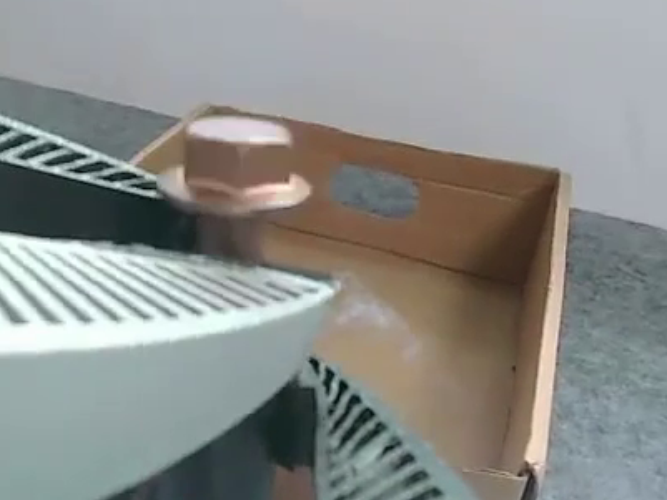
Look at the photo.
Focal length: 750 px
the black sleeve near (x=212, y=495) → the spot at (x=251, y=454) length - 0.9 centimeters.
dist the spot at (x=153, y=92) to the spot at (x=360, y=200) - 17.2 centimeters.
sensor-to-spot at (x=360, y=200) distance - 45.4 centimeters.
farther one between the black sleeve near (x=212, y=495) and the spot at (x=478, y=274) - The spot at (x=478, y=274).
